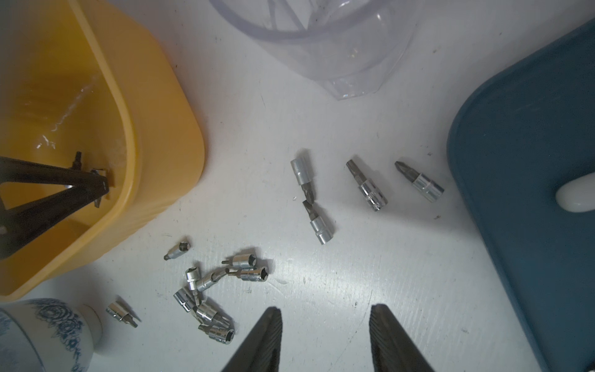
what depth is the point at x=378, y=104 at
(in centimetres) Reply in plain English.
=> The estimated depth of the point at x=378, y=104 from the camera is 14.0 cm.
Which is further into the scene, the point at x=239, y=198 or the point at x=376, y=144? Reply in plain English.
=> Of the point at x=239, y=198 and the point at x=376, y=144, the more distant from the viewpoint is the point at x=239, y=198.
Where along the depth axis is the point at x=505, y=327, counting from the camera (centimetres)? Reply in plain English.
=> The point at x=505, y=327 has a depth from the camera of 13.4 cm.
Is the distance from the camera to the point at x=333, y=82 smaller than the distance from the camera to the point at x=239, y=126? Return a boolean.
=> True
